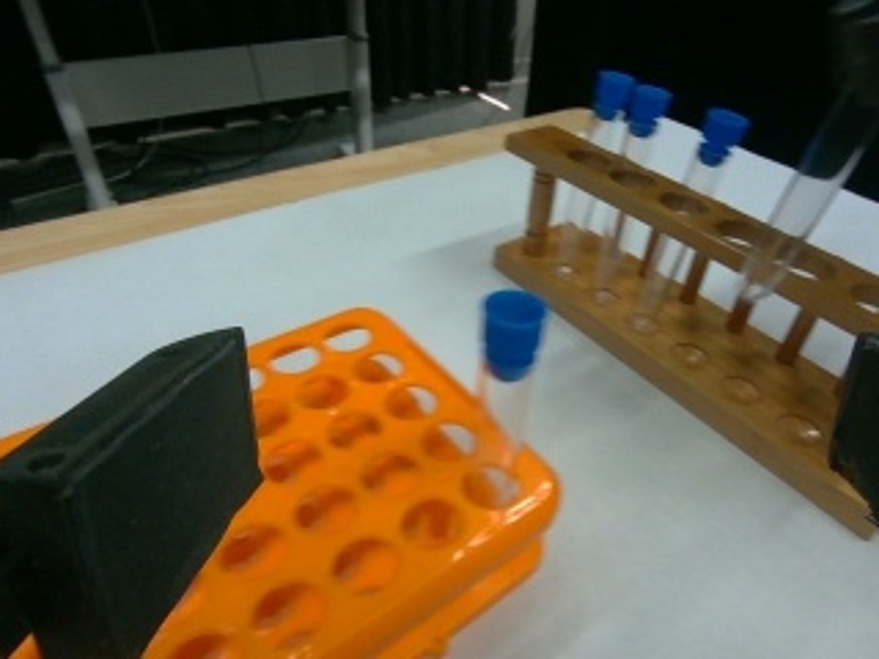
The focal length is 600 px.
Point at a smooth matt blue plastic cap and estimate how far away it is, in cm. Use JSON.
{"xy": [512, 308], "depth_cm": 14.7}
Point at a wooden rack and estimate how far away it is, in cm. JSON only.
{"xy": [740, 377], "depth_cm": 28.7}
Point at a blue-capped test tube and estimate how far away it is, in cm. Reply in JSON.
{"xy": [723, 130], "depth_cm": 24.5}
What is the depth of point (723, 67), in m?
1.119
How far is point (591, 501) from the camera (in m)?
0.243
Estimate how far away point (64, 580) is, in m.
0.056
